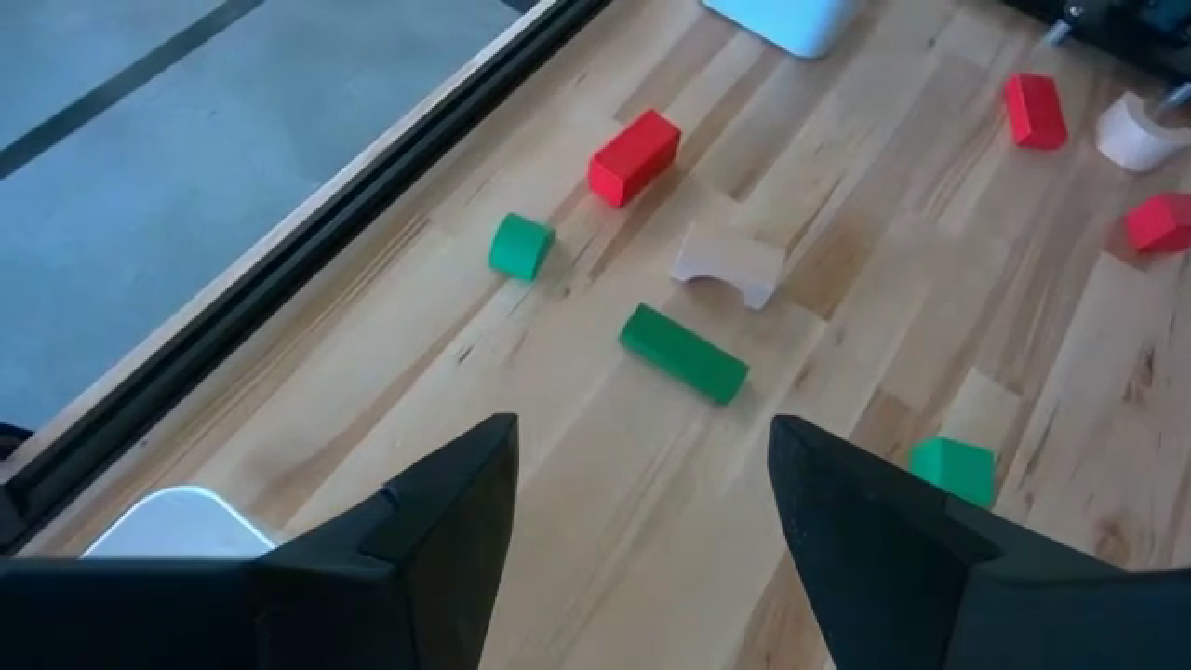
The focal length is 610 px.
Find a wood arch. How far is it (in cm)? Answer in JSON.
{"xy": [724, 265], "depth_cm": 36.2}
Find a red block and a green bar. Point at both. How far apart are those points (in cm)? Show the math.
Red block: pixel (633, 153), depth ≈ 39.1 cm
Green bar: pixel (680, 350), depth ≈ 35.6 cm
Difference across the image ≈ 13.0 cm
Depth difference = 39.1 - 35.6 = 3.5 cm
Straight-line distance = √(difference across the image² + depth difference²) = √(13.0² + 3.5²) = 13.5 cm
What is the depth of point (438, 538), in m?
0.066
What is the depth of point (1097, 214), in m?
0.436
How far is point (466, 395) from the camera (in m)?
0.350
